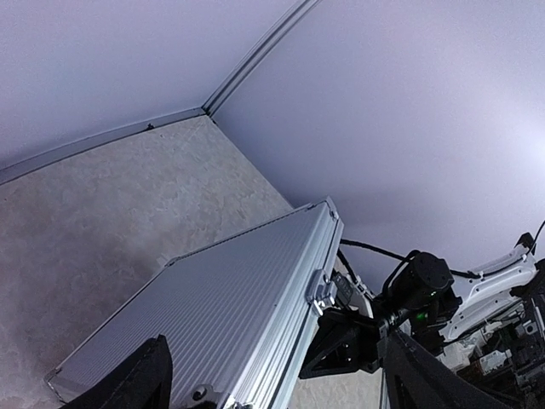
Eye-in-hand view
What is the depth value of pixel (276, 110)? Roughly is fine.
29 inches
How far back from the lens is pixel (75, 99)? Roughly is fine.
12 inches
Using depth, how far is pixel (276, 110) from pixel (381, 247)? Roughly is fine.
18 inches
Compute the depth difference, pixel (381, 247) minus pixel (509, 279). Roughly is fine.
15 inches
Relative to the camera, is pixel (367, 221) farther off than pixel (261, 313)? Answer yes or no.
yes
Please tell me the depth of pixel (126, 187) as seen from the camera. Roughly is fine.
16 inches
